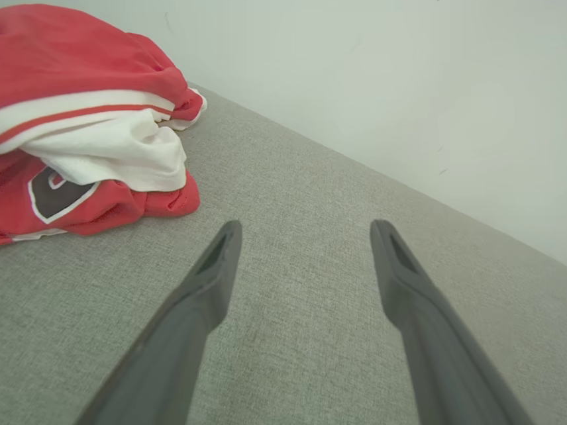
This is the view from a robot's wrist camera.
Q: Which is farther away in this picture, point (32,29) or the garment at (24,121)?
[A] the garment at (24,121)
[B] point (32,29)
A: B
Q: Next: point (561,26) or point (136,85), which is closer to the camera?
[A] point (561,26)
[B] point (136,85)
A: B
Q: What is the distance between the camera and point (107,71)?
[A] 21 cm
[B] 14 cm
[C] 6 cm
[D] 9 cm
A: A
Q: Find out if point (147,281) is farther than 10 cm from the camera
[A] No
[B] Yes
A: B
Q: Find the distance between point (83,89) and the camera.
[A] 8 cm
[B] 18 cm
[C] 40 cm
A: B
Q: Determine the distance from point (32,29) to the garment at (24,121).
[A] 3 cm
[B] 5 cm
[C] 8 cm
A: C
